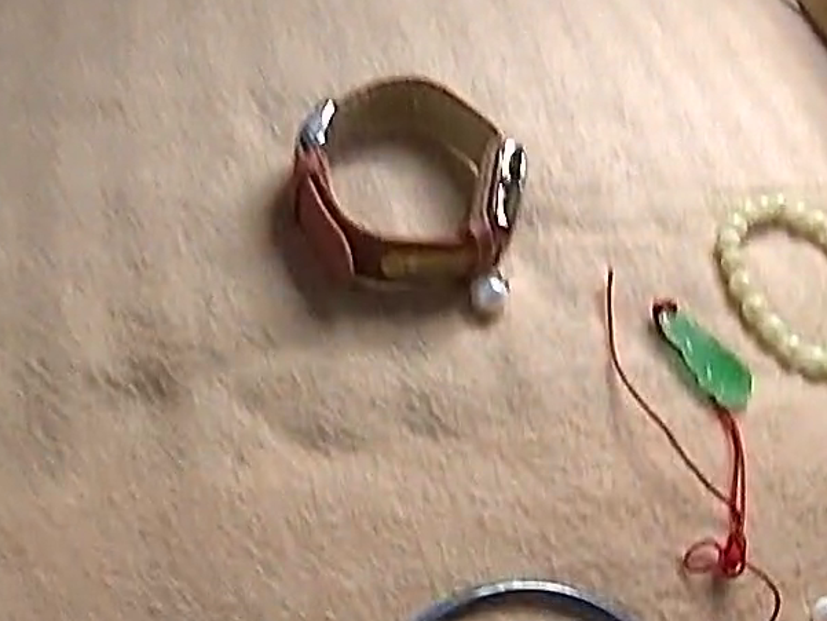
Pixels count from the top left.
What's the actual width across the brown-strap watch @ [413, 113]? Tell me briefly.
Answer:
2.2 inches, roughly.
